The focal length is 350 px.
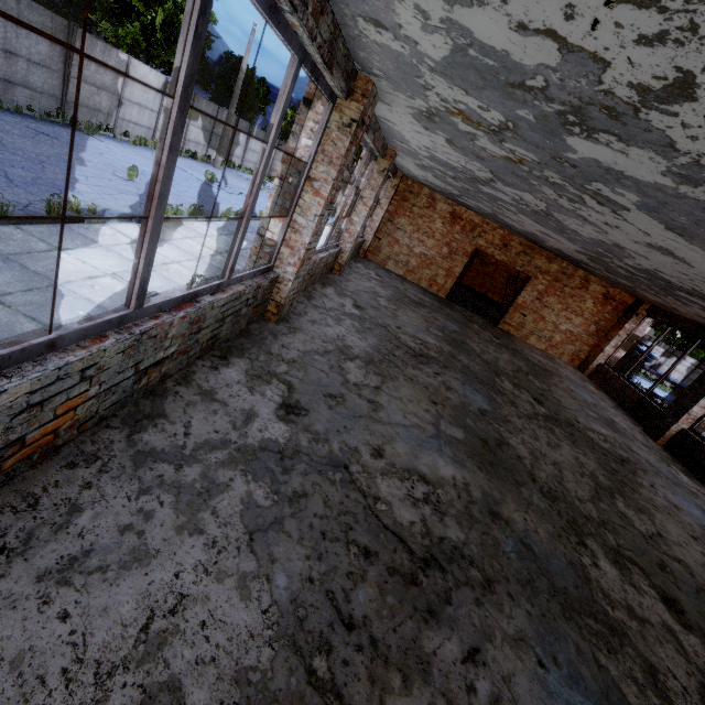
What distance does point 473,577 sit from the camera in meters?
2.85

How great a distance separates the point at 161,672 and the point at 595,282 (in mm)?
15534

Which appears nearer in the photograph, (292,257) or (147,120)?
(292,257)

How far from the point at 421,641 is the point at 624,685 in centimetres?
176

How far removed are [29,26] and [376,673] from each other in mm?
21553

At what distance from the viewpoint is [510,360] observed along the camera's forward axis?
9992mm

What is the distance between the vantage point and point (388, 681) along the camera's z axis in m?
1.96

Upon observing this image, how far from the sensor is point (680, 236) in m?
3.72

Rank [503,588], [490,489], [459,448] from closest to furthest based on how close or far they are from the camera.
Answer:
[503,588] < [490,489] < [459,448]

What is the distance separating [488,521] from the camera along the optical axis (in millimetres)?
3533

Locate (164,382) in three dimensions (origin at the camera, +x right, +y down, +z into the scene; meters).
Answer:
(-1.68, 0.27, 3.15)

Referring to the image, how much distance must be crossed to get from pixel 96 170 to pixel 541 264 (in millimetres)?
15958

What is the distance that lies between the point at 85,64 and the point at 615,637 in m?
23.8

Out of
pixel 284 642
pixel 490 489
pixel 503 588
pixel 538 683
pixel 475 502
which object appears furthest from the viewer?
pixel 490 489

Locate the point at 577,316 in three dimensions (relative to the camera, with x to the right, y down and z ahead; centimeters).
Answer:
(861, -137, 1348)

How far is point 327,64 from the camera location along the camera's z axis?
3125mm

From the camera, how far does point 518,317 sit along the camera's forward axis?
546 inches

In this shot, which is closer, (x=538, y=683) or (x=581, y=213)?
(x=538, y=683)

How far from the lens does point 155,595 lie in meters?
1.82

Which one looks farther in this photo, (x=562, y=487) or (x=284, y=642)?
(x=562, y=487)

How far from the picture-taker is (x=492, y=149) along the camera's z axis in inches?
163

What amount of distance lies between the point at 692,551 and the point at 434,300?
30.4ft

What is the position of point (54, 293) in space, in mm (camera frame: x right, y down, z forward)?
(-4606, -911, 5449)
